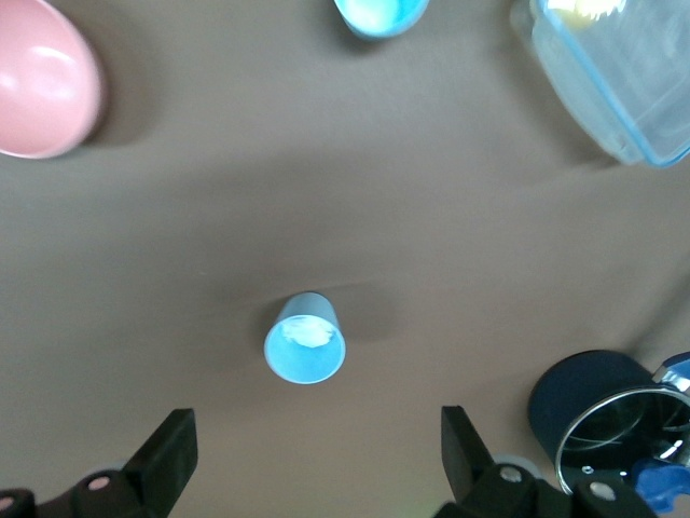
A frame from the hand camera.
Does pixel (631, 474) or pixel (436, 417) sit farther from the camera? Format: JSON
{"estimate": "pixel (436, 417)"}

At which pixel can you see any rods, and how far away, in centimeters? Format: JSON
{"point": null, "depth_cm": null}

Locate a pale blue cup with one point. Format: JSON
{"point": [306, 340]}

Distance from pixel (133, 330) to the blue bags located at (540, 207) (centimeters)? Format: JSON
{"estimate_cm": null}

